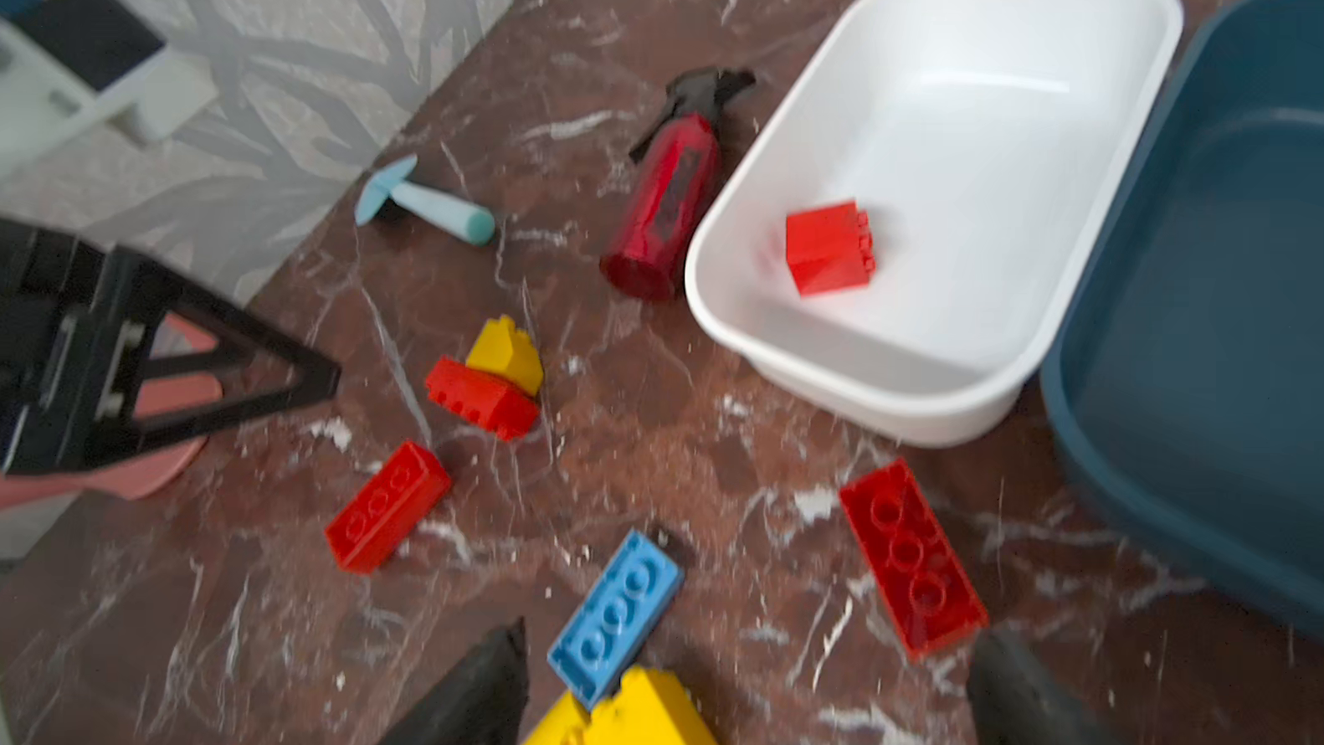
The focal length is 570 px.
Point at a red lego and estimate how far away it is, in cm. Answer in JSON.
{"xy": [925, 587], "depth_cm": 21.9}
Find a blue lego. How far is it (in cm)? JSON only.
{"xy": [640, 580], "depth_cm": 26.6}
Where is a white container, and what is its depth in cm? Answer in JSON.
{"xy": [964, 109], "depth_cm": 34.4}
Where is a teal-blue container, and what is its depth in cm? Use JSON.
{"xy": [1305, 371], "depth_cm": 22.5}
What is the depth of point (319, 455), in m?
0.39
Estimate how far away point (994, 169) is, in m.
0.32
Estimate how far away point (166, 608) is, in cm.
36.3
